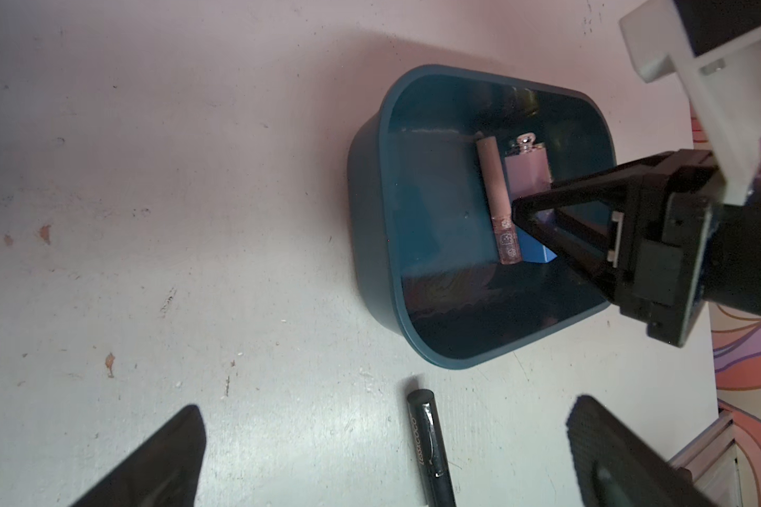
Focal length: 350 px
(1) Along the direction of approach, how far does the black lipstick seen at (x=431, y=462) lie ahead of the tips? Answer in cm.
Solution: That'd be 8.7 cm.
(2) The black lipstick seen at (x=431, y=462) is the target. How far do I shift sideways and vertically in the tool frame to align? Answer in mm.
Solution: Shift 40 mm right and 160 mm down.
